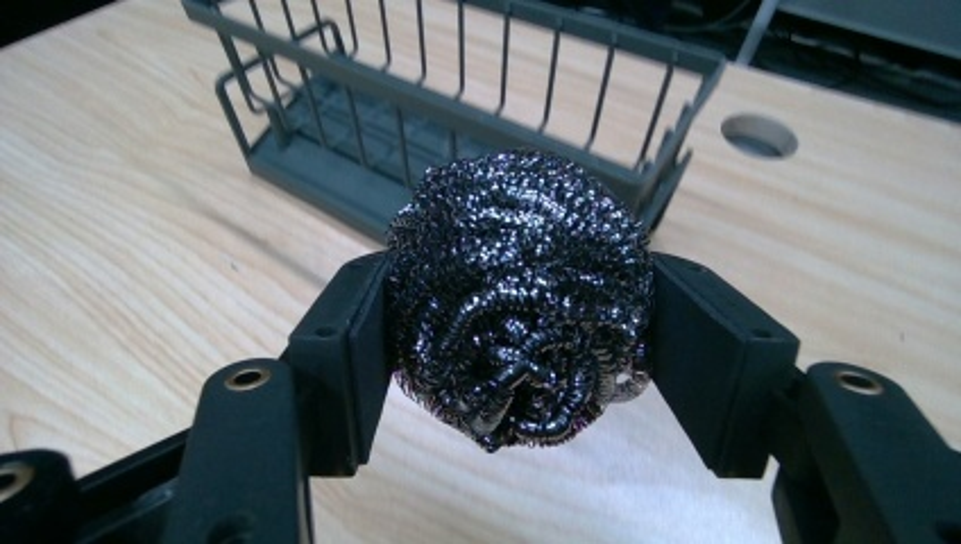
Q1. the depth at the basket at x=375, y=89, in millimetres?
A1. 190

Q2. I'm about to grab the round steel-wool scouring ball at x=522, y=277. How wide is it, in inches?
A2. 1.8

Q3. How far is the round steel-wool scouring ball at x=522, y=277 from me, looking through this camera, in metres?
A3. 0.074

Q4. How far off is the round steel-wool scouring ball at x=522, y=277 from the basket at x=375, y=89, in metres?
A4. 0.144

